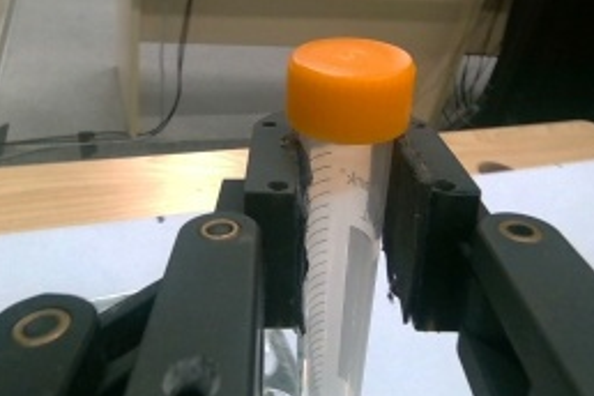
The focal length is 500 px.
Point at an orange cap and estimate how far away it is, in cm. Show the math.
Position in the image: (351, 72)
Edge pixels: (289, 87), (411, 94)
Apparent size = √((411 − 289)² + (94 − 87)²) = 122 px
Real size ≈ 2.1 cm
Depth = focal length × real size / apparent size = 500 × 2.1 / 122 = 8.6 cm
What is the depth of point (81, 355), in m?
0.06
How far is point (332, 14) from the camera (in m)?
1.64
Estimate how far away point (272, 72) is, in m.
2.23
